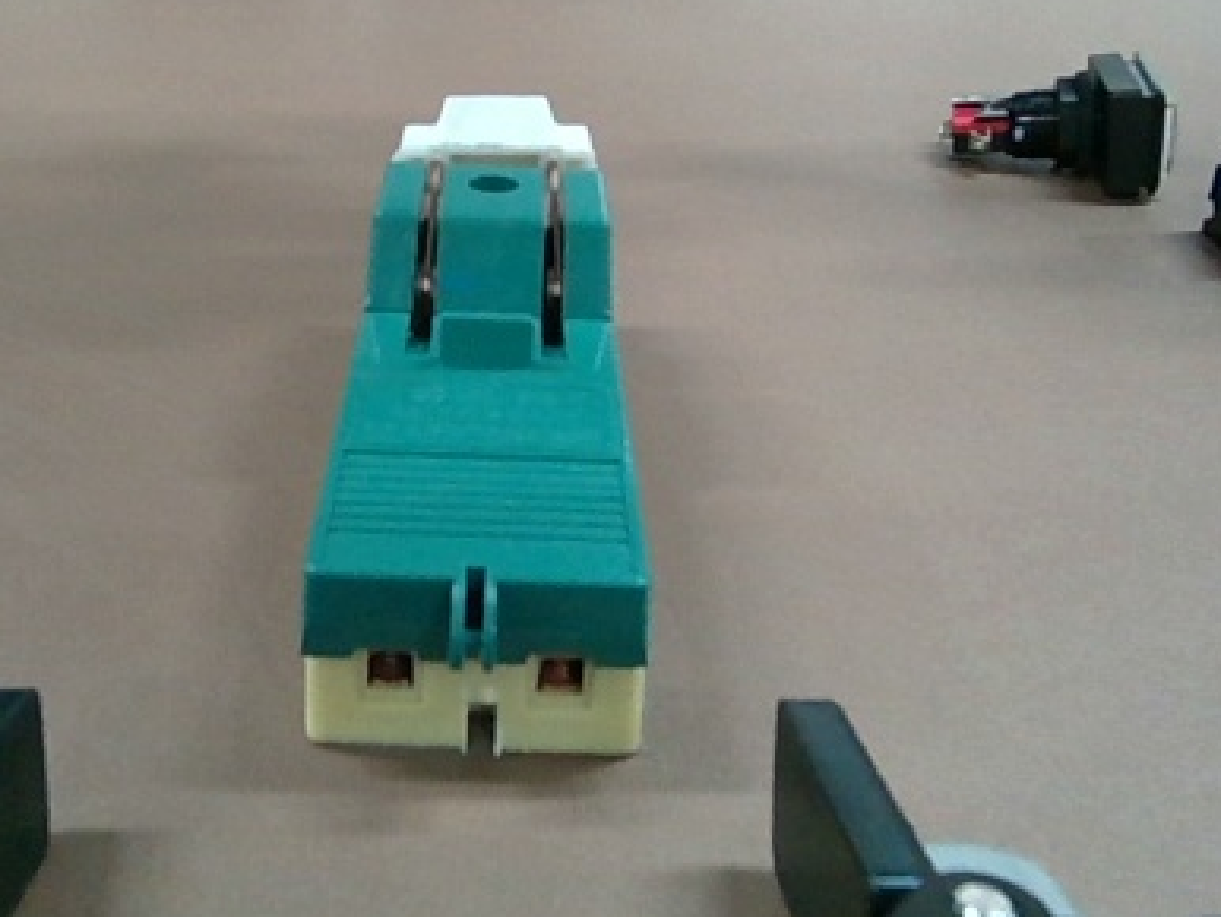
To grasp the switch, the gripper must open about 0.042 metres.
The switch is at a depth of 0.167 metres.
